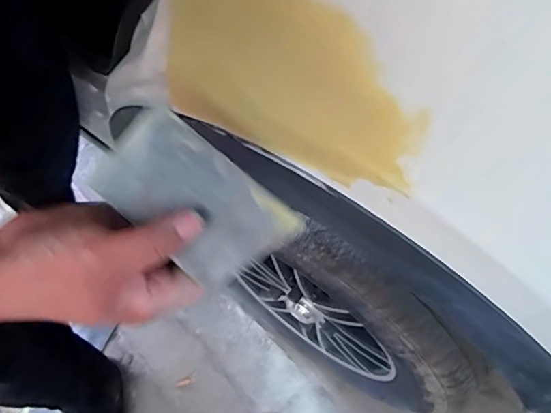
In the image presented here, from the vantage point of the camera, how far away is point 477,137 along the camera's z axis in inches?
12.28

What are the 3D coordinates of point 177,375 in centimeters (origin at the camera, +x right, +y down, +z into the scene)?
(-19.9, 34.4, 100.5)

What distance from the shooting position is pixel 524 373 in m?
0.44

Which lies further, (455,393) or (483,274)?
(455,393)

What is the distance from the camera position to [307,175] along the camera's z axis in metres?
0.41

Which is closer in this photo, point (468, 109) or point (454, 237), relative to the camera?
point (468, 109)

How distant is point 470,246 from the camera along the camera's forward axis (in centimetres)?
35.6

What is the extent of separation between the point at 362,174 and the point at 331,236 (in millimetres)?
208

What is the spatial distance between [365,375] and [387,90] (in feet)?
2.09

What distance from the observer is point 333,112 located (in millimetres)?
352

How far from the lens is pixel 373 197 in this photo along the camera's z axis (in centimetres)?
37.8

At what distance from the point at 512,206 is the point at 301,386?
77.6 centimetres

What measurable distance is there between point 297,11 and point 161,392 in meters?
0.86

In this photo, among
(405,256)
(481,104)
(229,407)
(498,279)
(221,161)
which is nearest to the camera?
(481,104)

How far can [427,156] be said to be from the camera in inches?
13.07

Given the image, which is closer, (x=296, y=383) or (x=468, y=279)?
(x=468, y=279)

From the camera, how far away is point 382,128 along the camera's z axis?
0.34 meters

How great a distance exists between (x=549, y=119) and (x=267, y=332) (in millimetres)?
842

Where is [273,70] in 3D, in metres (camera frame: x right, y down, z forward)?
(-0.001, -0.099, 0.361)

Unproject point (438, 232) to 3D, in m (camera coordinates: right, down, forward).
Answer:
(0.120, 0.019, 0.365)

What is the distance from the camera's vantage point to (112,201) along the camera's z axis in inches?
13.10

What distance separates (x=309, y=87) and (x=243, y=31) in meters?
0.06

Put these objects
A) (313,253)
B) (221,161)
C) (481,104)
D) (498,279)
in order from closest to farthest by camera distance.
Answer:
(481,104)
(221,161)
(498,279)
(313,253)
